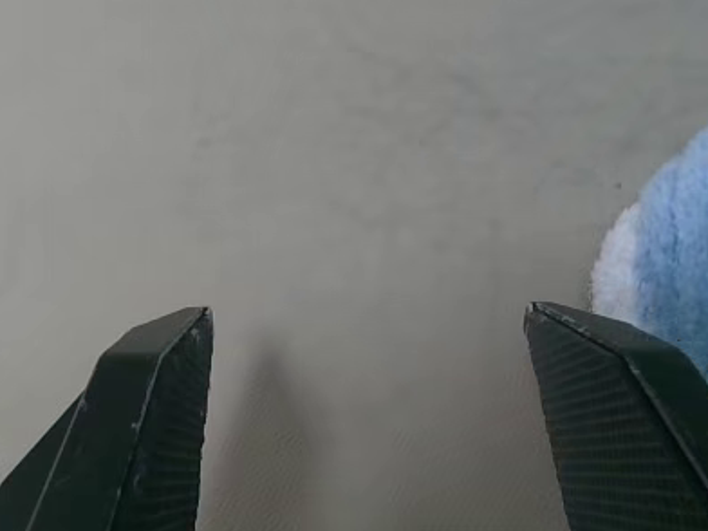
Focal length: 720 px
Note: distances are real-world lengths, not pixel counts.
Measure the straight-line distance from the spot at pixel <557, 103> to the spot at pixel <587, 197>. Roughly is fine.
1 inch
Depth comparison between the spot at pixel <250, 385> and the spot at pixel <400, 141>: which is farther?
The spot at pixel <400, 141>
How far does the spot at pixel <643, 315> lie from the point of view of this shot? Roughly is fine.
4 inches
From where this photo was taken, how far away is the spot at pixel <557, 103>? Roughly is fine.
6 inches
Can you estimate how far the spot at pixel <400, 141> is from the spot at pixel <643, 315>? Roughly is fine.
3 inches
The spot at pixel <587, 197> vs the spot at pixel <282, 365>, which is nearer the lens?
The spot at pixel <282, 365>
